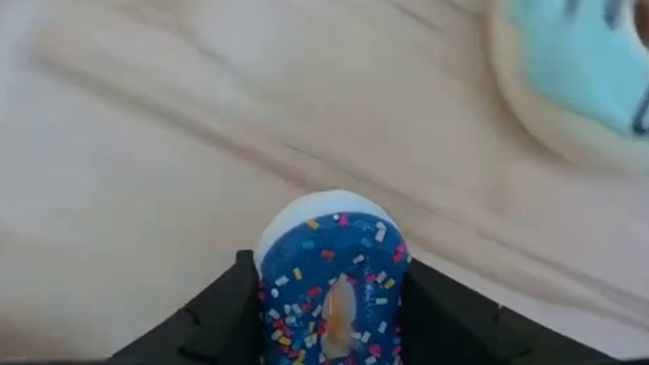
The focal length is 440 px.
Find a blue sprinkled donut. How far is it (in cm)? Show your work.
Pixel: (331, 312)
Edge pixels: (263, 313), (399, 304)
Size in the image = sqrt((399 - 263)**2 + (313 - 304)**2) = 136 px
Actual size ~ 2.9 cm
Depth = focal length * actual size / size in the image = 440 * 2.9 / 136 = 9.4 cm
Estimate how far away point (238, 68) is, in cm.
12.9
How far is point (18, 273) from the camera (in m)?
0.13
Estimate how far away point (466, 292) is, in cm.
8.3
